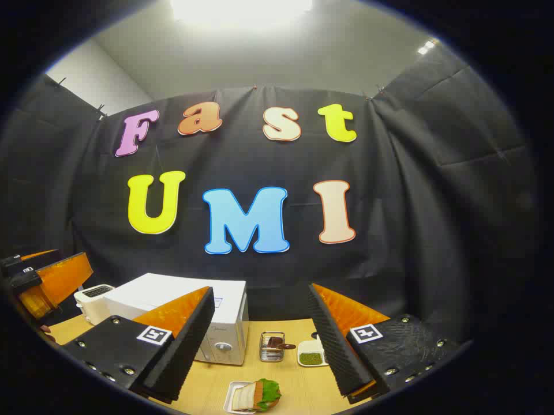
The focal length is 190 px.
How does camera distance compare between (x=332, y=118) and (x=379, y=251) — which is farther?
(x=332, y=118)

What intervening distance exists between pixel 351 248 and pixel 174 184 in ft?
2.80

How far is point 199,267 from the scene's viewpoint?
0.70 m

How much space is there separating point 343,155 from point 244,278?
2.572 ft

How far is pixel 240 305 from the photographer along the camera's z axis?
44.4cm

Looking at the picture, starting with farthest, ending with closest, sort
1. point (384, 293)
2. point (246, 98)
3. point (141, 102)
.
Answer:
point (141, 102), point (246, 98), point (384, 293)

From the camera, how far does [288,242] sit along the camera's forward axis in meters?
0.76

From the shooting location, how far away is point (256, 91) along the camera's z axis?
2.764 ft

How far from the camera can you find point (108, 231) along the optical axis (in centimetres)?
62.3

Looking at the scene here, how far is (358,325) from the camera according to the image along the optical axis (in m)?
0.08

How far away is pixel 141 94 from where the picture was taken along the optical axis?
1.36m

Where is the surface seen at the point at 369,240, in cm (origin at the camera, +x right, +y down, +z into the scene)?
(42.9, 16.5, 76.4)

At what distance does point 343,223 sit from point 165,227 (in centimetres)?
78.0

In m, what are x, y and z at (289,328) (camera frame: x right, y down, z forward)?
(0.066, 0.557, 0.598)

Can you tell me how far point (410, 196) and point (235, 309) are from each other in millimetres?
843

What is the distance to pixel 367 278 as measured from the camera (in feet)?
2.38

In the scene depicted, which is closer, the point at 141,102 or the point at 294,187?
the point at 294,187

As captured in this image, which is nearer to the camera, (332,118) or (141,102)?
(332,118)

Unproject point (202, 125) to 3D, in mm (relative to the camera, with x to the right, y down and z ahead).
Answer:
(-353, -461, 768)

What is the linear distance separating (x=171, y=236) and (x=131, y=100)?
6.622 ft

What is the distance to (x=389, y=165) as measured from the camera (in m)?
0.77

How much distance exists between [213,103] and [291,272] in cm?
101.8

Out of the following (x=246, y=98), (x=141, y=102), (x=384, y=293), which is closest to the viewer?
(x=384, y=293)
